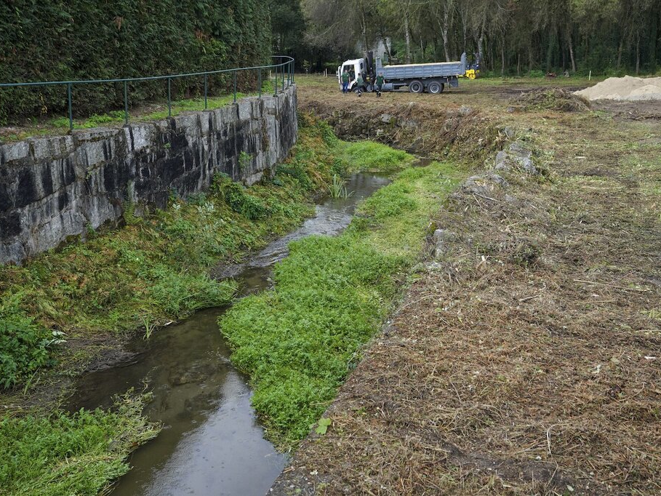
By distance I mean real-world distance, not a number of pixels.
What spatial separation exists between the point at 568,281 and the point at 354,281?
11.5 feet

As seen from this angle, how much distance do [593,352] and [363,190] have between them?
12855 mm

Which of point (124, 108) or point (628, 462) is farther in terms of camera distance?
point (124, 108)

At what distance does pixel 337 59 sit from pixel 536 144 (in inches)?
1535

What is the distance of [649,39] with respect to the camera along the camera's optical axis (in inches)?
1651

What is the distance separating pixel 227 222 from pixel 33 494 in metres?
8.15

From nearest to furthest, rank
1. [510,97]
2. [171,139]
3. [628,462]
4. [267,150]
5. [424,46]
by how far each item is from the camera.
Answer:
1. [628,462]
2. [171,139]
3. [267,150]
4. [510,97]
5. [424,46]

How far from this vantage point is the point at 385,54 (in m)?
50.2

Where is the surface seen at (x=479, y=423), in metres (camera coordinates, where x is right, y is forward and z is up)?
(1.31, 5.79, -1.55)

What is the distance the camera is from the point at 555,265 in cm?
933

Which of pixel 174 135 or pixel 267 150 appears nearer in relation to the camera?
pixel 174 135

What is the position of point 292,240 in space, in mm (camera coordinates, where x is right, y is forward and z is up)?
(-789, 13820, 160)

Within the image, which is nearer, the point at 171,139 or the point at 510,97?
the point at 171,139

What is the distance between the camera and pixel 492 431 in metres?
5.68

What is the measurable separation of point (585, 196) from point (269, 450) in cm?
885

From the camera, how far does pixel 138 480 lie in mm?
6549

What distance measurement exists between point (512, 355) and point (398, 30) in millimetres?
44670

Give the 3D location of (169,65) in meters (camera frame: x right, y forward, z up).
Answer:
(-3.58, 14.78, 4.08)

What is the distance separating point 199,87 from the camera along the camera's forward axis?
16.5 metres

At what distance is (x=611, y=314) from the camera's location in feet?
25.1

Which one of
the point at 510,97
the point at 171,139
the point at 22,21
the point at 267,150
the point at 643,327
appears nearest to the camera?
the point at 643,327

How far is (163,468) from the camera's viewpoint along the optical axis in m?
6.71

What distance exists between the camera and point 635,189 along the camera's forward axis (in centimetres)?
1327
